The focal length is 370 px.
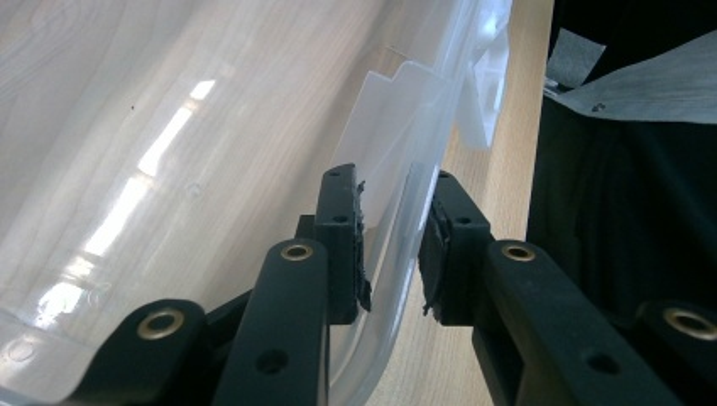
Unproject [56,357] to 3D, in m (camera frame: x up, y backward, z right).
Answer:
(-0.056, -0.133, -0.110)

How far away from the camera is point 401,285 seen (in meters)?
0.089

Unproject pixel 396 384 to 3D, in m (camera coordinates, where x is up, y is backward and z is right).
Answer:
(-0.080, -0.160, 0.017)

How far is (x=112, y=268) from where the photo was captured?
0.487ft

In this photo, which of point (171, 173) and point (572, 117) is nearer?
point (171, 173)

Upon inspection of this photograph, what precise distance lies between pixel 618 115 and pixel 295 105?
11.10 inches

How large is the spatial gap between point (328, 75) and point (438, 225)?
155 millimetres

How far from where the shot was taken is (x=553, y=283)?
0.067 metres

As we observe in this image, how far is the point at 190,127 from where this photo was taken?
181 millimetres

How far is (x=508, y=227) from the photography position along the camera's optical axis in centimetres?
20.9

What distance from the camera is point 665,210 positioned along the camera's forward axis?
235mm

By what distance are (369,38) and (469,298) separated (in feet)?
0.657

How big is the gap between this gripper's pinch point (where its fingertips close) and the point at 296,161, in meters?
0.091

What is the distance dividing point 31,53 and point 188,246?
0.405 ft

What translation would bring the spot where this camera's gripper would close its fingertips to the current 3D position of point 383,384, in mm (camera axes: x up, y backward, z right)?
(-84, -51, 6)

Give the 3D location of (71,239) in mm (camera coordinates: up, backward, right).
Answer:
(-15, -148, -117)

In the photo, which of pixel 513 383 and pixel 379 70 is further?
pixel 379 70

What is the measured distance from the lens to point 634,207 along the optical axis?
0.803 feet

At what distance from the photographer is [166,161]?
171mm

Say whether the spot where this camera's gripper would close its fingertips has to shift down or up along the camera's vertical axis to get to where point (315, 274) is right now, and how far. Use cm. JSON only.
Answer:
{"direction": "down", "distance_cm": 1.8}

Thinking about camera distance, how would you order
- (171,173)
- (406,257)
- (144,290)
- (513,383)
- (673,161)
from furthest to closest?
1. (673,161)
2. (171,173)
3. (144,290)
4. (406,257)
5. (513,383)

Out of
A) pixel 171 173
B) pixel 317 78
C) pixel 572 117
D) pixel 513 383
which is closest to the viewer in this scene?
pixel 513 383

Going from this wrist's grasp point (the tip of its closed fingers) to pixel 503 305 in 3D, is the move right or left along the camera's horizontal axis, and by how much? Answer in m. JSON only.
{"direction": "right", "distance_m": 0.022}

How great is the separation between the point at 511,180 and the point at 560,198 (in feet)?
0.262

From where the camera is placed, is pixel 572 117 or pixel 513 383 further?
pixel 572 117

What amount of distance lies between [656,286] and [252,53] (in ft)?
0.892

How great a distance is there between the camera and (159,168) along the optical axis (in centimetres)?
16.9
